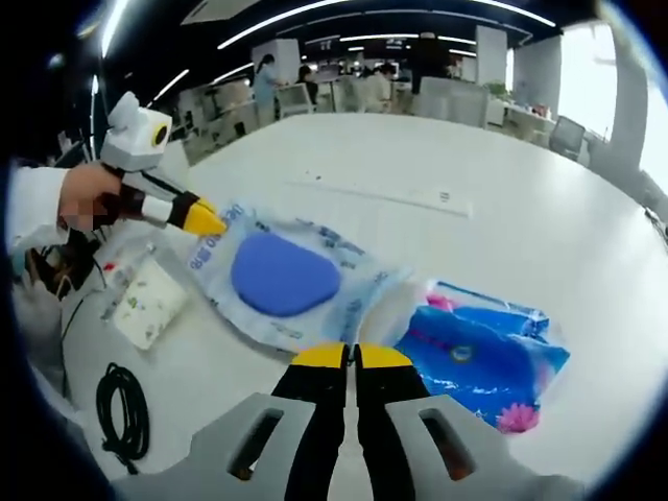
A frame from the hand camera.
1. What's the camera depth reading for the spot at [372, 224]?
Approximately 0.8 feet.
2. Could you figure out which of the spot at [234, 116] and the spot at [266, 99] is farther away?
The spot at [234, 116].
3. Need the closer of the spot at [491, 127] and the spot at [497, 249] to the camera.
The spot at [497, 249].
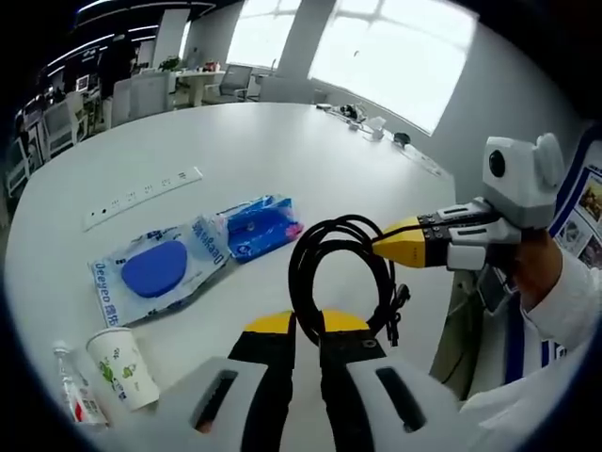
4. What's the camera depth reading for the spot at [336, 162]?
Approximately 2.0 feet.
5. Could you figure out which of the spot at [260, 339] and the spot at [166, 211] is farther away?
The spot at [166, 211].
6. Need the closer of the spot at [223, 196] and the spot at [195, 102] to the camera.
The spot at [223, 196].
